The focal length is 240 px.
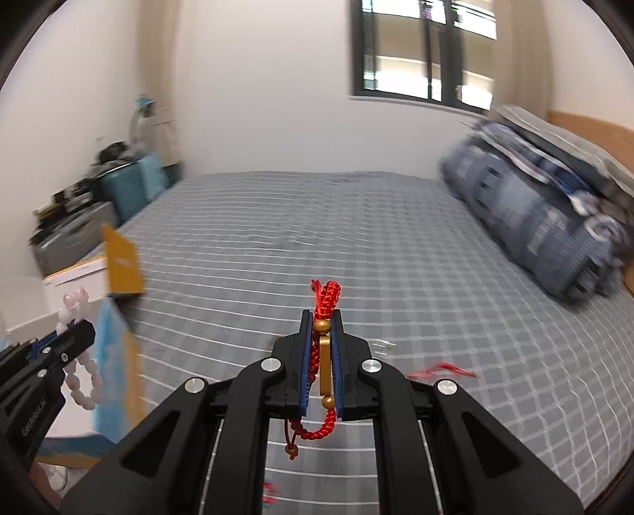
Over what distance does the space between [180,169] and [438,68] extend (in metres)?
1.55

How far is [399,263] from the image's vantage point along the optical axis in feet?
1.94

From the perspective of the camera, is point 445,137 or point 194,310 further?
point 445,137

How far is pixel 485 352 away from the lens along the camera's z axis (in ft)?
1.05

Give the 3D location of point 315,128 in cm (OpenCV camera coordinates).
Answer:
(-4.0, -61.3, 104.6)

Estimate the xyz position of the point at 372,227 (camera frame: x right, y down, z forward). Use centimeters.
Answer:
(15.6, -9.9, 77.0)

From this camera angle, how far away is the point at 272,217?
83.0 centimetres

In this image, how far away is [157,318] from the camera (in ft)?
1.28

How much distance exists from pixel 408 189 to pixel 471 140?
1.314 feet

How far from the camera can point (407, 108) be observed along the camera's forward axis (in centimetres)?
93.0

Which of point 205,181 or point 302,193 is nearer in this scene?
point 302,193

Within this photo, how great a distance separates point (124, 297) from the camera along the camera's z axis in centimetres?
43.1

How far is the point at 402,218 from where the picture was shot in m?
0.81

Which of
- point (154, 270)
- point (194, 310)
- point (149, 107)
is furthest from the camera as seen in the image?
point (149, 107)

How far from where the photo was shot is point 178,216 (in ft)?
2.80

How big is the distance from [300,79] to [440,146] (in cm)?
73.8

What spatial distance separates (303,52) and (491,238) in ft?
3.74

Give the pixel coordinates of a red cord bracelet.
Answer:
(327, 297)
